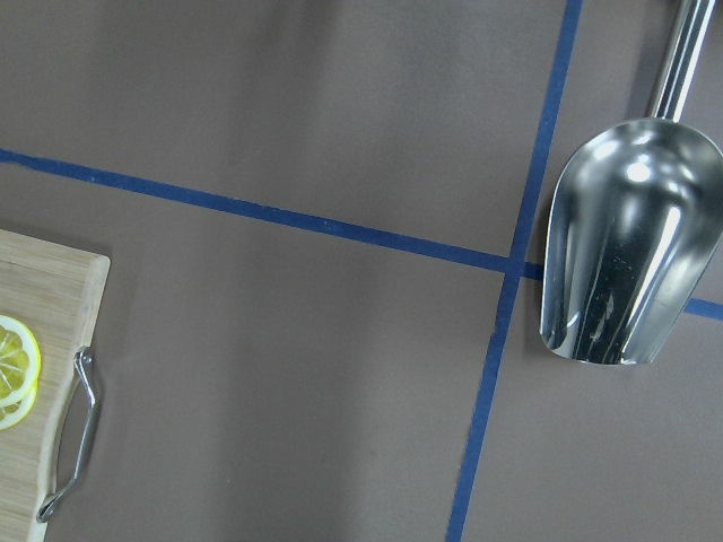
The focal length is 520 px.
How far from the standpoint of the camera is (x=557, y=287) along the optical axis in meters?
0.314

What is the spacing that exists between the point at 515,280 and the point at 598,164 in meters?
0.085

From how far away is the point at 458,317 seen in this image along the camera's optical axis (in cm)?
33.8

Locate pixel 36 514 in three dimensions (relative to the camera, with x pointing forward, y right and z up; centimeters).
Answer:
(33.8, -21.3, -16.0)

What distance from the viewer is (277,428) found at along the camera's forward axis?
0.345m

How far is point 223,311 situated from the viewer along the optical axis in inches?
13.69

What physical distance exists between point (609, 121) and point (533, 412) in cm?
19.3

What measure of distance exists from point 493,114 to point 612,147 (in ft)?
0.255

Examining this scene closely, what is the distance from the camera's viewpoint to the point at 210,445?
0.347 meters

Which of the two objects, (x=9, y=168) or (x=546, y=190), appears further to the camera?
(x=9, y=168)

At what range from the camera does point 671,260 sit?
299mm

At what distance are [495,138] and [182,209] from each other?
0.211 m

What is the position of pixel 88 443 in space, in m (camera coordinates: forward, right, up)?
(0.350, -0.184, -0.117)

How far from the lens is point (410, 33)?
1.120 ft

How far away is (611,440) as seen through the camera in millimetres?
331

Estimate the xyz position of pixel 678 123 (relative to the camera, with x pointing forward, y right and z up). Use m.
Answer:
(0.284, 0.172, 0.079)

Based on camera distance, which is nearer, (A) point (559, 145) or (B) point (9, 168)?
(A) point (559, 145)

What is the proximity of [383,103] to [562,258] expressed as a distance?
15.0cm

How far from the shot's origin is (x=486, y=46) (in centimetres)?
33.8

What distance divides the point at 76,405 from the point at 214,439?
0.096 m
